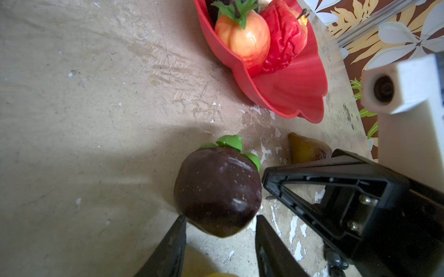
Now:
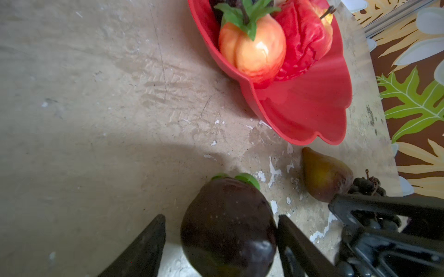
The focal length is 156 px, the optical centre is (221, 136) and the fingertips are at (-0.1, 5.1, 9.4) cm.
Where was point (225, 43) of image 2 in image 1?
[220, 34]
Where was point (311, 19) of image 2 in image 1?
[289, 18]
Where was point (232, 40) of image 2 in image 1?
[227, 30]
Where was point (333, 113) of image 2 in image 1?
[312, 99]
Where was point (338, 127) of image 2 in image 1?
[317, 110]
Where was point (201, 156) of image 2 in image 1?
[202, 131]
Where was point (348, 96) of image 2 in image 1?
[324, 87]
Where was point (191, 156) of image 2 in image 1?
[193, 130]
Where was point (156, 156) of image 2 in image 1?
[164, 127]
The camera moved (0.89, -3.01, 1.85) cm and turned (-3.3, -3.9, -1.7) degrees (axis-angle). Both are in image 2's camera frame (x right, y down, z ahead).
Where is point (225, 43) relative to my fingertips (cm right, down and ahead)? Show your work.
In image 1: (220, 34)
Lens distortion: small, but non-square pixels can throw off triangulation
Depth ≈ 12.0 cm
Right of the camera ≈ 0.3 cm
Down from the camera ≈ -6.7 cm
From the fingertips = (right, down, depth) − fingertips = (0.3, -6.7, 12.0) − (-0.1, 5.1, 9.4) = (0.4, -11.8, 2.6) cm
Between the fingers? no
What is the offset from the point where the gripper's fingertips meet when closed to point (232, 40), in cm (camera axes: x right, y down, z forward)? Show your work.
In image 1: (227, 30)
Lens distortion: small, but non-square pixels can throw off triangulation
Depth ≈ 11.5 cm
Right of the camera ≈ 0.9 cm
Down from the camera ≈ -6.7 cm
From the fingertips = (right, down, depth) − fingertips = (0.9, -6.7, 11.5) − (-0.1, 5.1, 9.4) = (1.0, -11.8, 2.1) cm
Between the fingers? no
